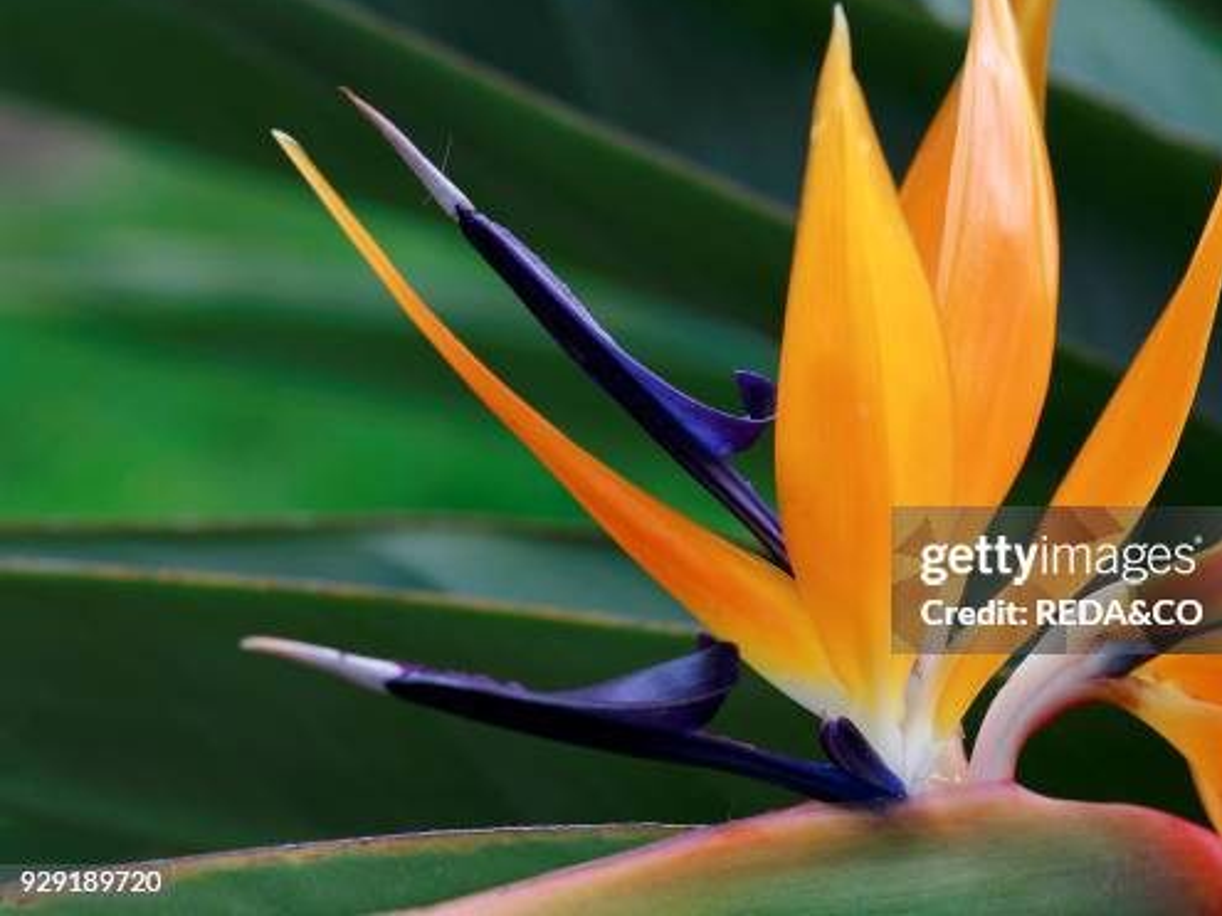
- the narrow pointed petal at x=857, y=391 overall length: 100 mm
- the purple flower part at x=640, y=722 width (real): 13 mm
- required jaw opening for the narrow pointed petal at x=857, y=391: 22 mm
